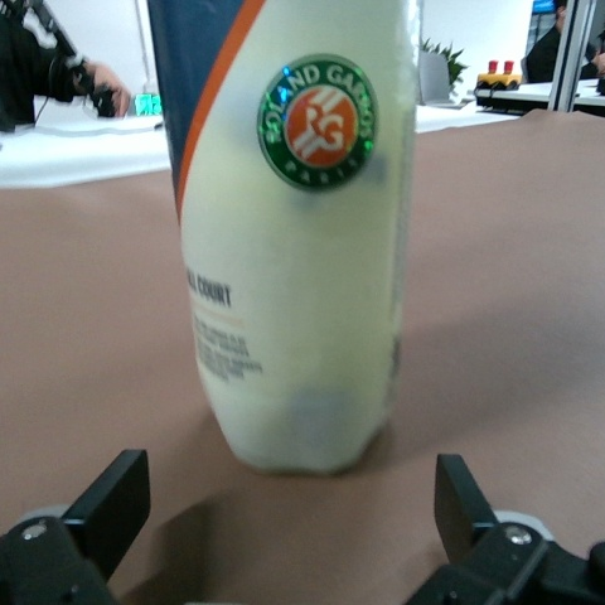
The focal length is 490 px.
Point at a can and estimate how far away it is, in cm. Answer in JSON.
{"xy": [295, 240], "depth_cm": 12.6}
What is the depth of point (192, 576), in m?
0.14
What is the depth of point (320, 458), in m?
0.16
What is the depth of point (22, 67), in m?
1.43
